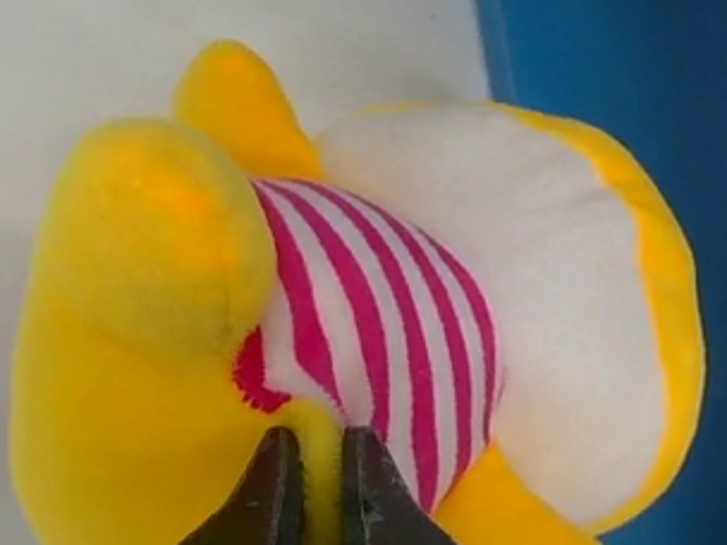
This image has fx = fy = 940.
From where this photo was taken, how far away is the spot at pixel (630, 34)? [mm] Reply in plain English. Along the camera's viewing axis, the spot at pixel (630, 34) is 404 mm out.
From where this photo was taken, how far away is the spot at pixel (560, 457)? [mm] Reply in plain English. Along the camera's viewing axis, the spot at pixel (560, 457) is 195 mm out.
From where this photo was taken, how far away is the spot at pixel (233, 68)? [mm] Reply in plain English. Along the camera's viewing axis, the spot at pixel (233, 68) is 195 mm out.
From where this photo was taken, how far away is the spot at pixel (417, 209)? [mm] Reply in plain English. Along the camera's viewing axis, the spot at pixel (417, 209) is 199 mm out.
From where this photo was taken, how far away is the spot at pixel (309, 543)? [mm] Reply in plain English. Along the camera's viewing axis, the spot at pixel (309, 543) is 97 mm out.
